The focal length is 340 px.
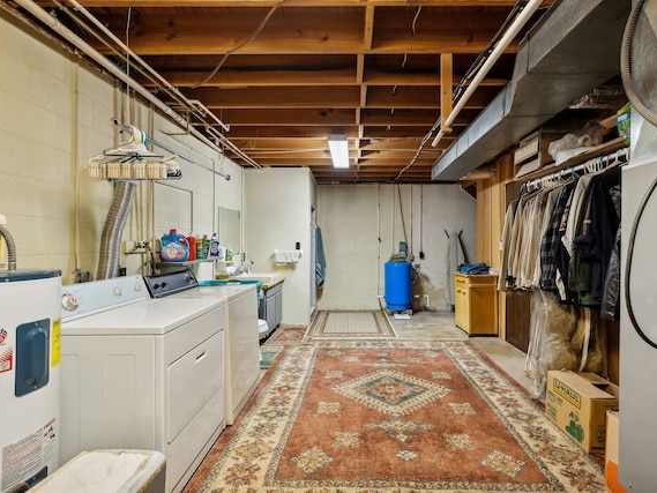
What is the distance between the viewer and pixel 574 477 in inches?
67.6

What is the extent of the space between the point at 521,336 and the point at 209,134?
13.7 ft

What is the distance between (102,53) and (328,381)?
9.55 ft

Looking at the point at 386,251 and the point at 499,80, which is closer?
the point at 499,80

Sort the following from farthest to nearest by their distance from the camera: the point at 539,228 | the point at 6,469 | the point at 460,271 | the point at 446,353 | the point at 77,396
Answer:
the point at 460,271 → the point at 446,353 → the point at 539,228 → the point at 77,396 → the point at 6,469

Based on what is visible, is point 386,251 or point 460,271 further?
point 386,251

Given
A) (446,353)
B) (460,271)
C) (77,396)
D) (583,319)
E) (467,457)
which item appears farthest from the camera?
(460,271)

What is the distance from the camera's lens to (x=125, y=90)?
8.14 ft

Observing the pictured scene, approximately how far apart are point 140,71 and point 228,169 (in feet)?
7.31

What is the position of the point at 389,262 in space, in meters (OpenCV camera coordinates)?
(1.07, 0.28, 5.86)

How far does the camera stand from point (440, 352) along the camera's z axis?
12.3ft

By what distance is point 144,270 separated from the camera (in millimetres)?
2688

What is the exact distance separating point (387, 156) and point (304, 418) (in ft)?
11.6

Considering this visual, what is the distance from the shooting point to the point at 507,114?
2532 mm

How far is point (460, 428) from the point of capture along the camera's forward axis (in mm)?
2189

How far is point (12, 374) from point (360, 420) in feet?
6.17

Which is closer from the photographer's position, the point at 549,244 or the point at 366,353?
the point at 549,244

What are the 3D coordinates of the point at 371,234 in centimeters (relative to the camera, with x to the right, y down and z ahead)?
(84, -22, 659)

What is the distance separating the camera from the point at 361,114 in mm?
3440

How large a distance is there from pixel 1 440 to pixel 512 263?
3.50 m

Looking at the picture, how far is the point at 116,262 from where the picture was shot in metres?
2.15

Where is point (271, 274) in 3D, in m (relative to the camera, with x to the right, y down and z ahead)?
(-0.82, 0.41, 5.04)

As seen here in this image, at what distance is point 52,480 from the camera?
113 centimetres
